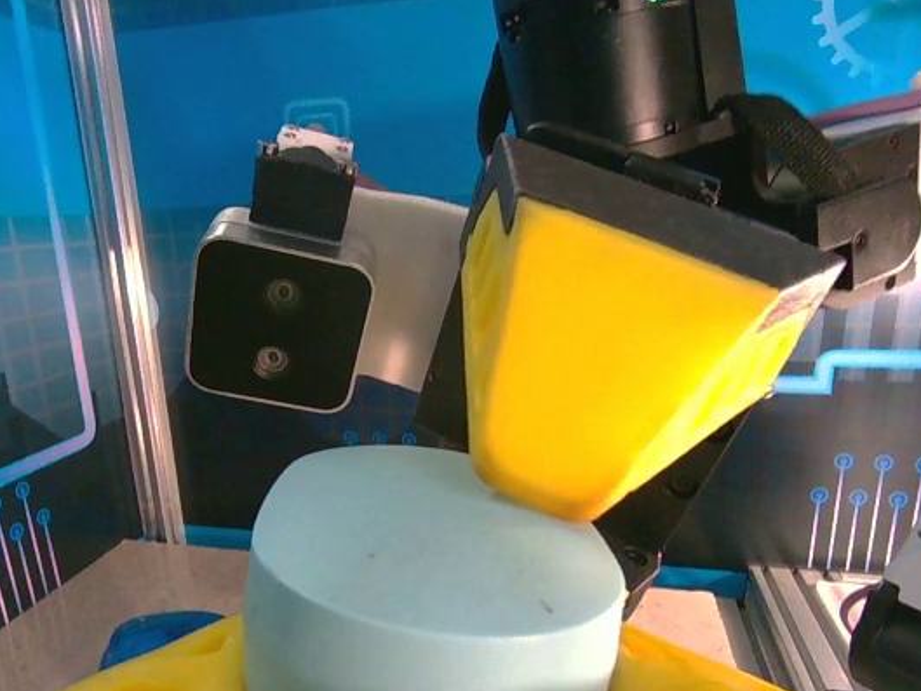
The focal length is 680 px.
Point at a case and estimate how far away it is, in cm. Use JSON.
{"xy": [434, 596], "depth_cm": 6.1}
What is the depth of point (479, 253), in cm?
11.0
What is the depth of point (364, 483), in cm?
8.4
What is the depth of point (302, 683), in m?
0.060
